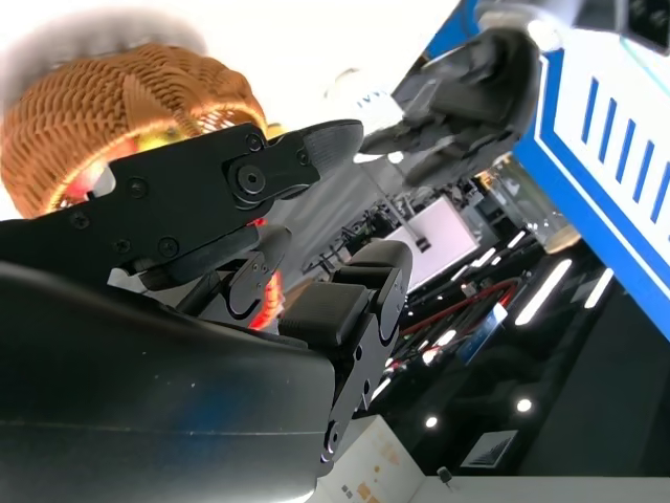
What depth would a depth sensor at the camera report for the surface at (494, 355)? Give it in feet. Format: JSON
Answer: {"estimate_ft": 13.6}
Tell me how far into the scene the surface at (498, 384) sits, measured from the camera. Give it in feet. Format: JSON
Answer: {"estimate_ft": 12.0}
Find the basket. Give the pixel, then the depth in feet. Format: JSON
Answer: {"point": [115, 100], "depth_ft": 0.8}
